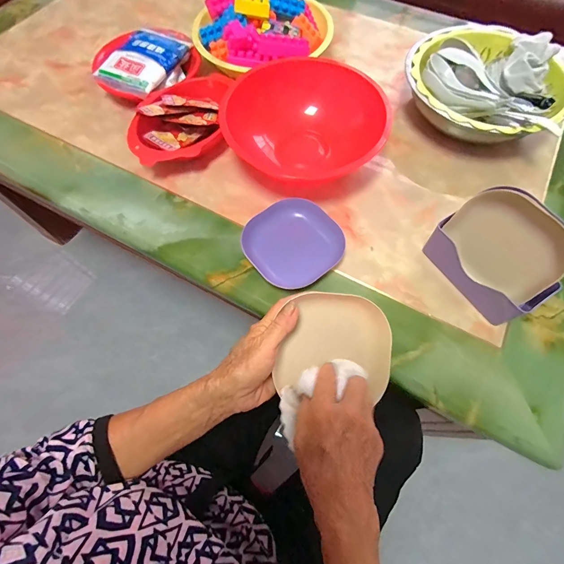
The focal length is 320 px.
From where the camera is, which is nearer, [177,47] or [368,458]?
[368,458]

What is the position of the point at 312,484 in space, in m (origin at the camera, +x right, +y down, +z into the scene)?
(0.024, 0.159, 0.255)

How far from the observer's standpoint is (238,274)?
45.8 centimetres

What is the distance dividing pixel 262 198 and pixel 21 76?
1.868ft

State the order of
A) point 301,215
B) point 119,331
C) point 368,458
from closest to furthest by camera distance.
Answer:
point 368,458
point 301,215
point 119,331

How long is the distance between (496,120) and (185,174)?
49.3 centimetres

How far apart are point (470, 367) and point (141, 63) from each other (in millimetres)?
705

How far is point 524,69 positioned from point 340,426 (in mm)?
631

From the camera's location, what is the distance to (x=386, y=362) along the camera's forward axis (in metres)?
0.348

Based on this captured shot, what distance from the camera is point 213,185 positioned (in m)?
0.519

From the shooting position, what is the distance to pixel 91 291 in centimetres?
100.1

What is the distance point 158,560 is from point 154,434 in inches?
3.72

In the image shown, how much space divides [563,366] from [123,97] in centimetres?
78.5

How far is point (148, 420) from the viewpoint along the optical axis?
308mm

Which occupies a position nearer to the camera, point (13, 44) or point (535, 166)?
point (535, 166)

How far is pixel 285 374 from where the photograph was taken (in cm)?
35.9

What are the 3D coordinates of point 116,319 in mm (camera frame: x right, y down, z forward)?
(-474, 107, 926)

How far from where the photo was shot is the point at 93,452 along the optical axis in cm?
30.0

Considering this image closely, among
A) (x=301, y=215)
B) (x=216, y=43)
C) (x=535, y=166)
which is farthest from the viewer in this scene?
(x=216, y=43)

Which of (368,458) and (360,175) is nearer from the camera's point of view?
(368,458)

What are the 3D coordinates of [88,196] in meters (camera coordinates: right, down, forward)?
(-0.311, -0.137, 0.521)

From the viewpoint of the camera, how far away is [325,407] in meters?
0.277

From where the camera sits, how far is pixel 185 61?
61.9 centimetres
